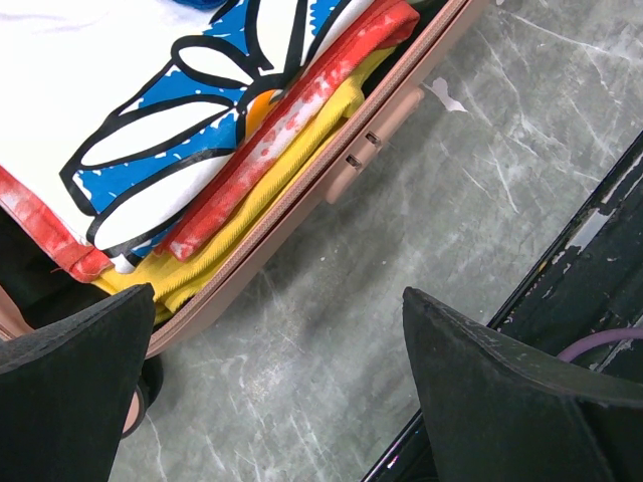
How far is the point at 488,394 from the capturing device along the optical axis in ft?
0.28

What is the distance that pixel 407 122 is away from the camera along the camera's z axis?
32.8 cm

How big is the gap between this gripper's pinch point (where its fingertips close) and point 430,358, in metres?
0.06

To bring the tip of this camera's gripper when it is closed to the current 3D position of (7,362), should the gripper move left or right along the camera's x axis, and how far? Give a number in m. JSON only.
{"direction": "left", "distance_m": 0.043}

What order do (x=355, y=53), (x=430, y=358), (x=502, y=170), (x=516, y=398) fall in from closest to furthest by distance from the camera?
(x=516, y=398) → (x=430, y=358) → (x=355, y=53) → (x=502, y=170)

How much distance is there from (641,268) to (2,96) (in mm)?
424

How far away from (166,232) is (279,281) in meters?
0.11

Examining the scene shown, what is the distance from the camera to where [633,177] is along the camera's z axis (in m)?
0.30

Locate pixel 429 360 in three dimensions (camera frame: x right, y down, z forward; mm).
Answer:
(30, 34, 123)

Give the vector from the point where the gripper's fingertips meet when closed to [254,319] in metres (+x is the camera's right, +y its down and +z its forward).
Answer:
(-0.035, 0.041, 0.175)

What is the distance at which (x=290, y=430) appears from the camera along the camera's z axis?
12.23 inches

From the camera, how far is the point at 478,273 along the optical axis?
1.014 ft

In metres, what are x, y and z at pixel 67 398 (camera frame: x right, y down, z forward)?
(-0.055, 0.034, 0.090)

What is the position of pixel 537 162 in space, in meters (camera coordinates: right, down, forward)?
(0.151, -0.055, 0.314)

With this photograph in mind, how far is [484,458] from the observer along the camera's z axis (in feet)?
0.29

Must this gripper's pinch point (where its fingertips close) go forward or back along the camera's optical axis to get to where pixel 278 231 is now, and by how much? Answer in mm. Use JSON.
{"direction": "forward", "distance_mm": 93}

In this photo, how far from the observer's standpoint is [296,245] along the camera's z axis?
326 mm

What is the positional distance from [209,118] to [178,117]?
2.0 cm

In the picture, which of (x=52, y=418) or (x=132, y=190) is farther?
(x=132, y=190)

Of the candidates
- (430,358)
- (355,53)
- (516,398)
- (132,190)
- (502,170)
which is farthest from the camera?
(502,170)

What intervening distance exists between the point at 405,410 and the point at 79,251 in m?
0.24

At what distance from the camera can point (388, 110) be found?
0.23 metres

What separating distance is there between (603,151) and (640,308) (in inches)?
4.25

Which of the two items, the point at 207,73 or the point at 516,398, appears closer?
the point at 516,398

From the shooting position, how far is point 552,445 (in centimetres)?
6.6

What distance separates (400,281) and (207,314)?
0.14m

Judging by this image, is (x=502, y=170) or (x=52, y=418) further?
(x=502, y=170)
